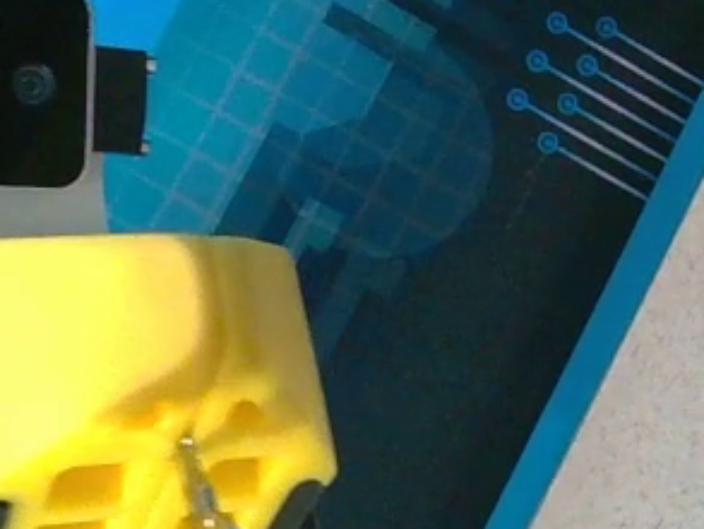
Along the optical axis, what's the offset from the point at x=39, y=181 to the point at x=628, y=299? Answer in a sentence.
It's 0.587 m farther away.
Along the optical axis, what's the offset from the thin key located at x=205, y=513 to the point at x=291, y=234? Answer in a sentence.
It's 0.632 m farther away.
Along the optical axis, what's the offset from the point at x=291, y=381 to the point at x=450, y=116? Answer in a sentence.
It's 0.672 m farther away.
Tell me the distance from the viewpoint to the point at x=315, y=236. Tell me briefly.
Looks like 0.753 m.
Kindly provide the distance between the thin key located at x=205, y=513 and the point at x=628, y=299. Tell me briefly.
About 0.688 m apart.
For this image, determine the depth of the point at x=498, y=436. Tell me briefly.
About 0.783 m from the camera.
